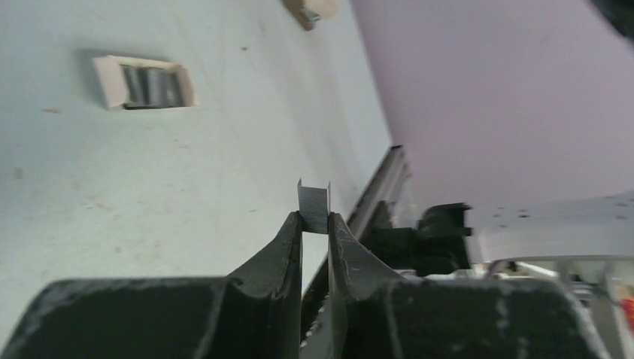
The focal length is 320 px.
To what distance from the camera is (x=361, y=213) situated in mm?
502

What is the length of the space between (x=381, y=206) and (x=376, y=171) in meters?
0.076

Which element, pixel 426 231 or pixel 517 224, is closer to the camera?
pixel 517 224

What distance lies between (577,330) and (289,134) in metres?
0.348

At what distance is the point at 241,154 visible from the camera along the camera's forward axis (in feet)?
0.967

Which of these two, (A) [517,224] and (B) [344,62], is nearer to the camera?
(A) [517,224]

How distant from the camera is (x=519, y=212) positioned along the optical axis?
15.75 inches

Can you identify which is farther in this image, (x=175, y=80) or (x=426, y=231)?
(x=426, y=231)

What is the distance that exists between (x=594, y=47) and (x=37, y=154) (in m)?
0.733

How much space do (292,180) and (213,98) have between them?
0.125m

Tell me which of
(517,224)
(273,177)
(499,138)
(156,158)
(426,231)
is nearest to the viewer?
(156,158)

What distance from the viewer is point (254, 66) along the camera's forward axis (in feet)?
1.074

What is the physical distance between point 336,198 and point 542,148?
1.516 ft

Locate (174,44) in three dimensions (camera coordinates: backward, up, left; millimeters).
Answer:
(-247, 104, 109)

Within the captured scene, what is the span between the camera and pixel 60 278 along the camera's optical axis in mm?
166

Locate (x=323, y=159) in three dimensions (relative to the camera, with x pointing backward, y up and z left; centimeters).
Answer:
(-42.8, 2.7, -0.8)

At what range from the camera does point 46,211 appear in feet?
0.541

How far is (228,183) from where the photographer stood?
0.277 meters

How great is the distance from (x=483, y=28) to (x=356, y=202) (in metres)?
0.397

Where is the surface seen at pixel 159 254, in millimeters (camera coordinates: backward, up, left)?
(-215, -50, 105)

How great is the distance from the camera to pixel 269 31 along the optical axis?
1.174ft

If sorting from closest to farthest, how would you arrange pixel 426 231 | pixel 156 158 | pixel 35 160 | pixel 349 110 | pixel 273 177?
pixel 35 160 → pixel 156 158 → pixel 273 177 → pixel 426 231 → pixel 349 110

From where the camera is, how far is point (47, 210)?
0.543 ft
